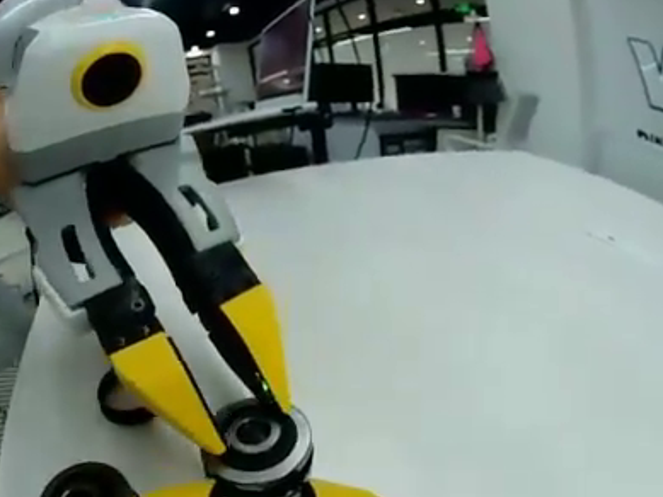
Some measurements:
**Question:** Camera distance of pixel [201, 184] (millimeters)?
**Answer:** Its depth is about 145 millimeters.

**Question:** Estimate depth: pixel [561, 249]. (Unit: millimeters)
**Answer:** Depth: 313 millimeters.

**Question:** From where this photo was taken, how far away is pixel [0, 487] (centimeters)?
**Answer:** The depth is 8.2 centimeters.

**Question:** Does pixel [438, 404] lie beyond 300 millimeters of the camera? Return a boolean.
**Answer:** false

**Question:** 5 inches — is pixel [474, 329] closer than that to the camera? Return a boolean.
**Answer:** false

